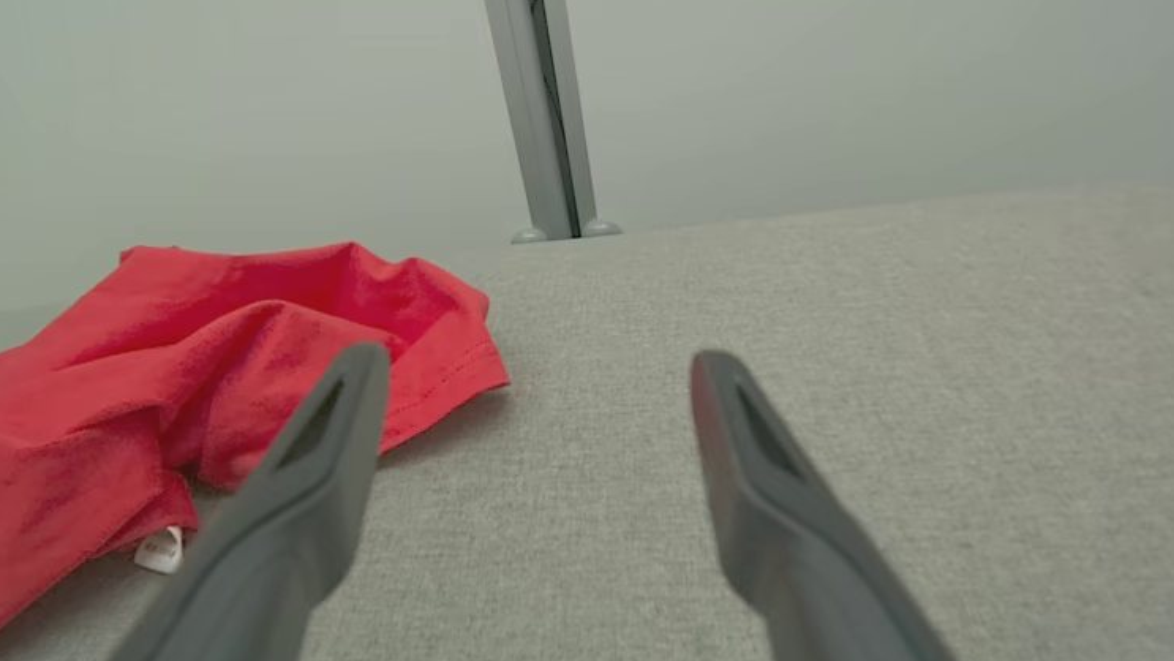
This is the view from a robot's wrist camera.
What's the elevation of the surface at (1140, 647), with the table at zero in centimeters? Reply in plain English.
Relative to the table, the height of the surface at (1140, 647) is 0.0 centimetres.
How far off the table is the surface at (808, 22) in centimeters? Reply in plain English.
Relative to the table, the height of the surface at (808, 22) is 2.2 centimetres.
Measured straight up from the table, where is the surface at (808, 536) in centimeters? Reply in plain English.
Relative to the table, the height of the surface at (808, 536) is 11.9 centimetres.
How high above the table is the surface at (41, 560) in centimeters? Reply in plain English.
Relative to the table, the height of the surface at (41, 560) is 2.8 centimetres.
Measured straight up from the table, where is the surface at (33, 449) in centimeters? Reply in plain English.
Measured up from the table, the surface at (33, 449) is at 5.6 centimetres.
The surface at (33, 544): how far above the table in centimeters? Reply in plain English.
Relative to the table, the height of the surface at (33, 544) is 3.3 centimetres.
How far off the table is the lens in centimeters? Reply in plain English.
The lens's height over the table is 18.2 centimetres.
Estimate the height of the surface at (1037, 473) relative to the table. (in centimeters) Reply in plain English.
Relative to the table, the height of the surface at (1037, 473) is 0.0 centimetres.
